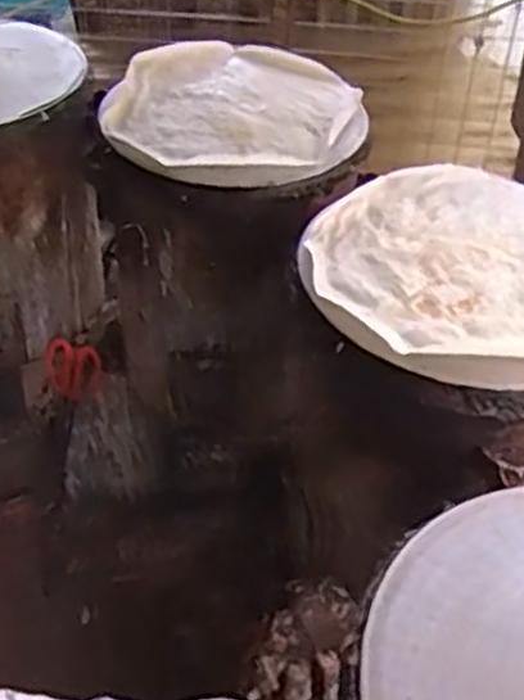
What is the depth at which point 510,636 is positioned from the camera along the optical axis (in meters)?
0.65

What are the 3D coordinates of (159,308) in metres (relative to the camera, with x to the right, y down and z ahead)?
(-0.152, -0.063, 1.296)

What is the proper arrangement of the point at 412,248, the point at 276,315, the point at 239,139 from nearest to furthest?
1. the point at 412,248
2. the point at 239,139
3. the point at 276,315

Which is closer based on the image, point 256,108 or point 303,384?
point 256,108

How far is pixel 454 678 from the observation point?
630 mm

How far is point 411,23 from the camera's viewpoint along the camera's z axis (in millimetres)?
1870

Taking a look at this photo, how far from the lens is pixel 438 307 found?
2.988 feet

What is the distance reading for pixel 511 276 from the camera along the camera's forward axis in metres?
0.95

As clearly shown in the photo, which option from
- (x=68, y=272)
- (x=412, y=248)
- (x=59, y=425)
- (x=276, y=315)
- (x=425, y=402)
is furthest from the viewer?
(x=59, y=425)

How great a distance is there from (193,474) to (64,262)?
0.53 metres

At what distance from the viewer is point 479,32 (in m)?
1.88

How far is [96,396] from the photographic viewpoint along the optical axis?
153.4cm

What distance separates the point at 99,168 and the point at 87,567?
2.466 ft

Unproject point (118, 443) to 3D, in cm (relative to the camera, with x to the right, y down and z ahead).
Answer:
(-26.4, 16.9, 162.3)

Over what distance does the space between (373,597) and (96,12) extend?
5.277ft

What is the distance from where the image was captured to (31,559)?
64.77 inches

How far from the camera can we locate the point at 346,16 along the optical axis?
1.89 m

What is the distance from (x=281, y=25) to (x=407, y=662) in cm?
149.4

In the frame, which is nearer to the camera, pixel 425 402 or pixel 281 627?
pixel 425 402

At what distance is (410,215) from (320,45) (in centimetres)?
100.0

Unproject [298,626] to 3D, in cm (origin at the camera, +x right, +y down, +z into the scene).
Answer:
(4.2, 32.0, 106.1)

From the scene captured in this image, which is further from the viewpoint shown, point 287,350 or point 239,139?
point 287,350
